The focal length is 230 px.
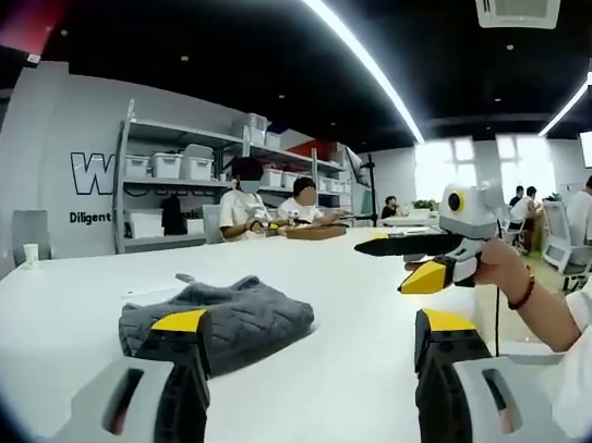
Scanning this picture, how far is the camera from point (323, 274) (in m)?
0.608

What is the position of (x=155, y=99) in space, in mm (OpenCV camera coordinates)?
(-1842, -1533, 2260)

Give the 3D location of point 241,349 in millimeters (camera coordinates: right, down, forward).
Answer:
(-63, 146, 228)

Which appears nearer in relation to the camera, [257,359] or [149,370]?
[149,370]

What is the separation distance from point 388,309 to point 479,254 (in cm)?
18.8

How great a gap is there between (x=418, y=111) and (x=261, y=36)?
3.450m

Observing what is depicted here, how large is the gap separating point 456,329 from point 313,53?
298.1 centimetres

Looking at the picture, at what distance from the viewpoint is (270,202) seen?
3.589 metres

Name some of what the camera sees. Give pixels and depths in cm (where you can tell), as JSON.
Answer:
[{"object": "towel", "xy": [219, 323], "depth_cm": 22.9}, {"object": "table", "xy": [55, 321]}]

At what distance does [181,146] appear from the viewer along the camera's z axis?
256.1 centimetres

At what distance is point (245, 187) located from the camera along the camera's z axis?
5.939ft

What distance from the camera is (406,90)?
307.2cm

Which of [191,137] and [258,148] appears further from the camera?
[258,148]

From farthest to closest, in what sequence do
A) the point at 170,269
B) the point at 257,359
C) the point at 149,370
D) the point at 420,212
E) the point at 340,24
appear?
1. the point at 420,212
2. the point at 340,24
3. the point at 170,269
4. the point at 257,359
5. the point at 149,370

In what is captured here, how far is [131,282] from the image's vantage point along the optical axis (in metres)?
0.476

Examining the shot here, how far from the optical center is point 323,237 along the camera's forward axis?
134.9 cm

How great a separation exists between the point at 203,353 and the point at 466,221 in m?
0.297

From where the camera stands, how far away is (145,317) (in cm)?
21.5
